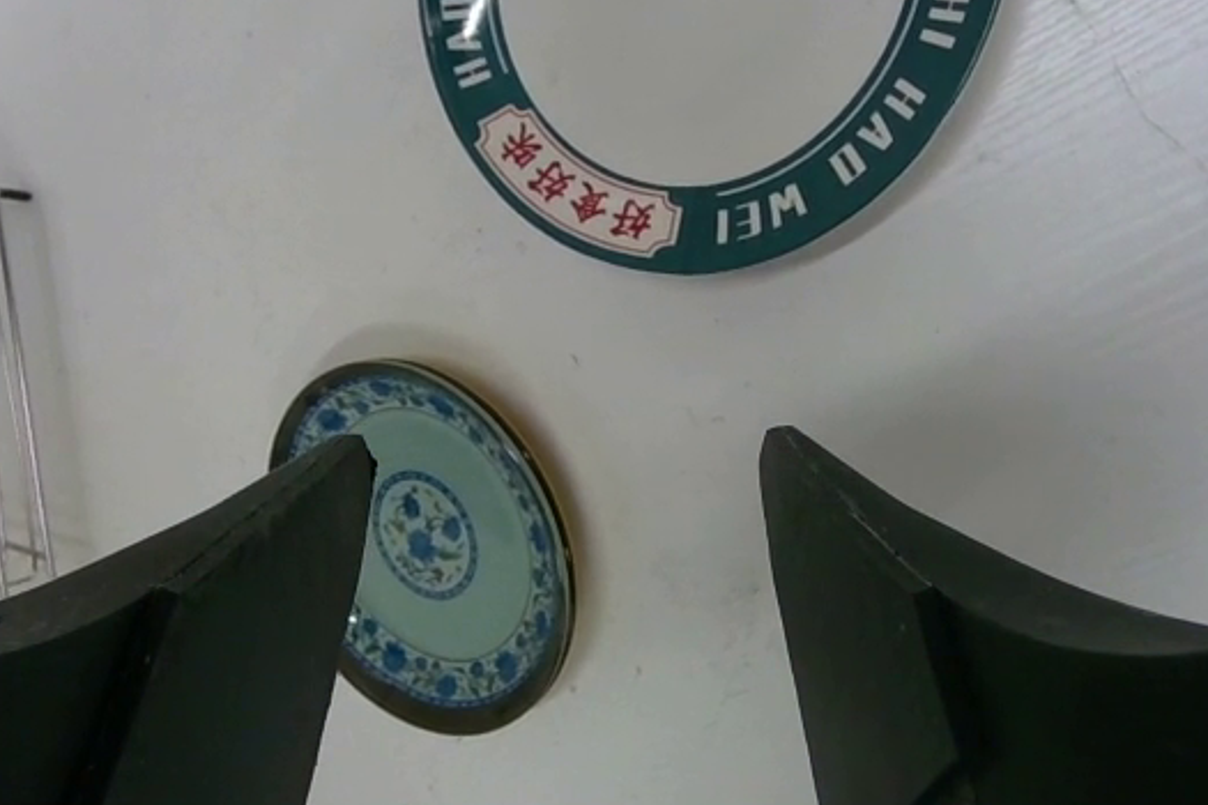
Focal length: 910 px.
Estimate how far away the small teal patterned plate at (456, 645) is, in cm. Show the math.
True size ≈ 14.6 cm
Opposite edges: (373, 362), (496, 729)
Size in pixels = √((496 − 373)² + (729 − 362)²) = 387 px
Distance = focal length × true size / size in pixels = 910 × 14.6 / 387 = 34.3 cm
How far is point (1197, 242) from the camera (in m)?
0.221
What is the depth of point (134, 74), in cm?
40.9
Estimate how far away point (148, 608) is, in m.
0.080
